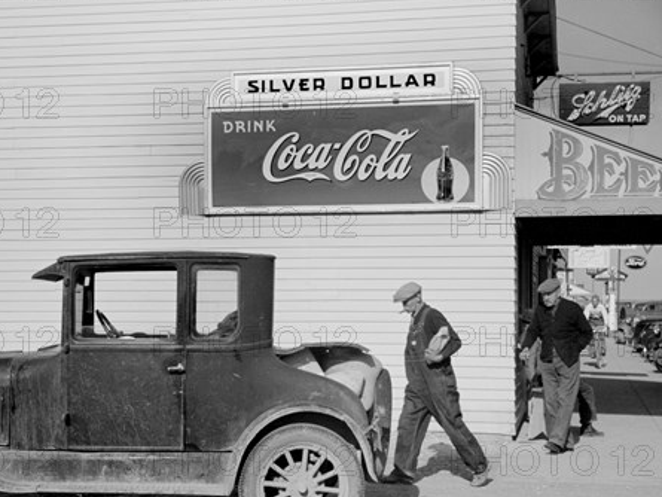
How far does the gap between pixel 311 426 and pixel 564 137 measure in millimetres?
6293

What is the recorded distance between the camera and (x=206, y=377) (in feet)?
22.6

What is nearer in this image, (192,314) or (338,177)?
(192,314)

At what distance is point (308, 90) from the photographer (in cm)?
1209

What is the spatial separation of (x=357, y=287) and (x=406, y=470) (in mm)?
3465

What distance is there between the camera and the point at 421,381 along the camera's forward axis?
9077 mm

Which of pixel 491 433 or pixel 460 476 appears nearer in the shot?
pixel 460 476

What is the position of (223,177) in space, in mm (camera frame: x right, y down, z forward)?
(-1318, -869, 12274)

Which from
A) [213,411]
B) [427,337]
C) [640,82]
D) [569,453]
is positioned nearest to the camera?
[213,411]

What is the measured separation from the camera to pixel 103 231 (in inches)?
491

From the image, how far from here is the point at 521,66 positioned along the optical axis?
16.0 metres

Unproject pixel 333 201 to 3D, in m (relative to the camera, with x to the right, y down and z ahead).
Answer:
(0.03, -0.56, 12.06)

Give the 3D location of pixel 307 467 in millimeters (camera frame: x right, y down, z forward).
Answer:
(-163, 1502, 6821)

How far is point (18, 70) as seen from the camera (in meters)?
12.7

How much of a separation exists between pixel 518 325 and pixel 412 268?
203cm

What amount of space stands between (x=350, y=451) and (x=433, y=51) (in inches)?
253

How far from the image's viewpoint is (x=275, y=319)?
12.1 m

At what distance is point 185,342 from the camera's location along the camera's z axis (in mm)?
6908

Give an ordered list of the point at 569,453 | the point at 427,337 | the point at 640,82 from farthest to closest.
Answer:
1. the point at 640,82
2. the point at 569,453
3. the point at 427,337

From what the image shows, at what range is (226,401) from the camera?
6884 mm

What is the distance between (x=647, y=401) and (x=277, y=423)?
1086cm

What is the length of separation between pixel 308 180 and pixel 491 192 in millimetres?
2175
